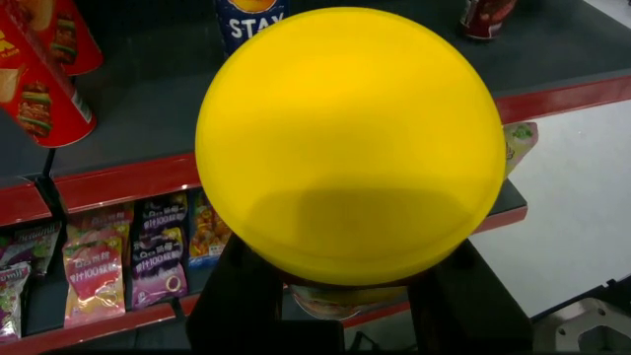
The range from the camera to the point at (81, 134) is 37.2 centimetres.
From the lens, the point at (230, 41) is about 31.1 centimetres away.
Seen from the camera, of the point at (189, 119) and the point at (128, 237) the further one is the point at (128, 237).
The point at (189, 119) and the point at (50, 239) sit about 60.4 centimetres from each other.
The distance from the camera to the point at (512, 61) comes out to 48.0 centimetres.
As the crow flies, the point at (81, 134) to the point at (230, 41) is 21.4 centimetres.
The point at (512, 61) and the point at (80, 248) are 89.0 centimetres apart.
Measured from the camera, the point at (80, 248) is 69.6 centimetres away.
